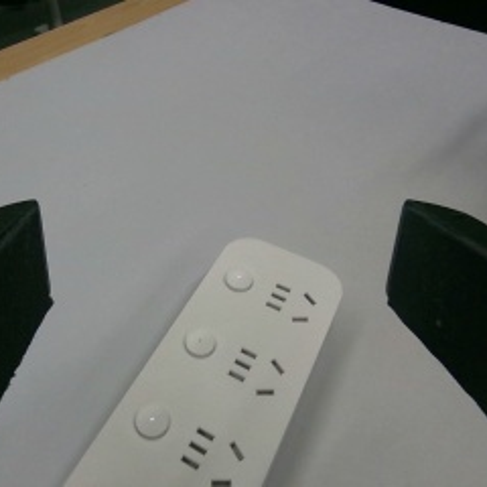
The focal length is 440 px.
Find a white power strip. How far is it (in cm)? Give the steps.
Pixel: (195, 427)
Endpoints: (157, 349), (283, 434)
Apparent size = sqrt((283 - 157)^2 + (434 - 349)^2) = 152 px
True size: about 6.7 cm
Distance from the camera = focal length * true size / apparent size = 440 * 6.7 / 152 = 19.4 cm
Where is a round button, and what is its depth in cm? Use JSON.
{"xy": [155, 416], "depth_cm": 18.9}
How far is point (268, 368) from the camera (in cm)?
20.3
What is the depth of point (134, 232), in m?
0.300
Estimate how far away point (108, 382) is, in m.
0.232
